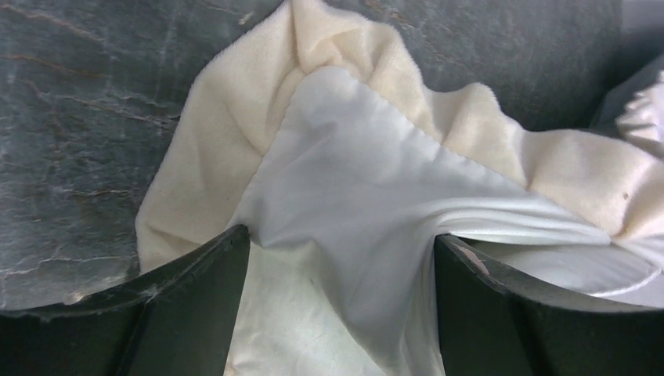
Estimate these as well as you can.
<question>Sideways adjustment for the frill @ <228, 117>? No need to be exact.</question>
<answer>4 cm left to line up with the frill @ <228, 117>.</answer>
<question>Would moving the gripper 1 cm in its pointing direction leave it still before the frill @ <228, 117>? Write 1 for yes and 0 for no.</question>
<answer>1</answer>
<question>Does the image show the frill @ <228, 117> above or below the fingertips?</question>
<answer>In the image, the frill @ <228, 117> is above the fingertips.</answer>
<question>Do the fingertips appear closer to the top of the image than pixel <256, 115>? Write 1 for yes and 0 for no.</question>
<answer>0.</answer>
